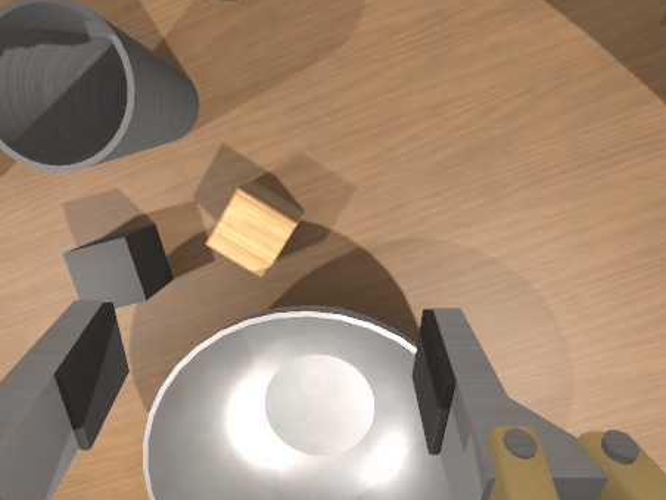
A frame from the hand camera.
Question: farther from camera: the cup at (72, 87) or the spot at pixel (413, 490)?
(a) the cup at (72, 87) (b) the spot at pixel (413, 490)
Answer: b

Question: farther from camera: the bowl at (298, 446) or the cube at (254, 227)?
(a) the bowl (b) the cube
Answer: a

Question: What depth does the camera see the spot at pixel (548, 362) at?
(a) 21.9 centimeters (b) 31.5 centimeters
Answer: b

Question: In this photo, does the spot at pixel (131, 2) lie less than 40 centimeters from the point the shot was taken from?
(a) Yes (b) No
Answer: a

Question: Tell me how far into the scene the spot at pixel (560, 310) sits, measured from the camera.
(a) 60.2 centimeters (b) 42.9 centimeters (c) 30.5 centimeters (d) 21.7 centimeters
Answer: c

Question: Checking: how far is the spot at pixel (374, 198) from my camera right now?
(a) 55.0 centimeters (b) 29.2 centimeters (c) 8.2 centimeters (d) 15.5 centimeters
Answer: b

